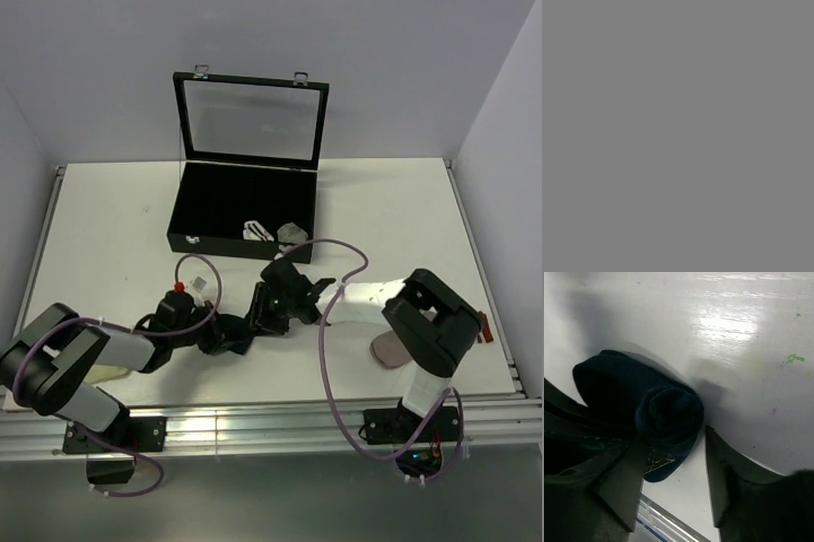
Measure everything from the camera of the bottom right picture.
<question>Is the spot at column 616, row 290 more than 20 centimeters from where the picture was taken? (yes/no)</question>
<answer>No.</answer>
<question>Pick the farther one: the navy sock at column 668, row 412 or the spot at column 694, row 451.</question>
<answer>spot at column 694, row 451</answer>
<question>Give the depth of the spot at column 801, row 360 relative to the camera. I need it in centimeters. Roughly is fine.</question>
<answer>9</answer>
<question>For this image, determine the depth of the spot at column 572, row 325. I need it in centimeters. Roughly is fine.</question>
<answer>19</answer>
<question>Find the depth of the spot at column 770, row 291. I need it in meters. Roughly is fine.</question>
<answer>0.09</answer>
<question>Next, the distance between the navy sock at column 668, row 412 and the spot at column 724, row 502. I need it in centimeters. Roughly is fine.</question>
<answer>7</answer>
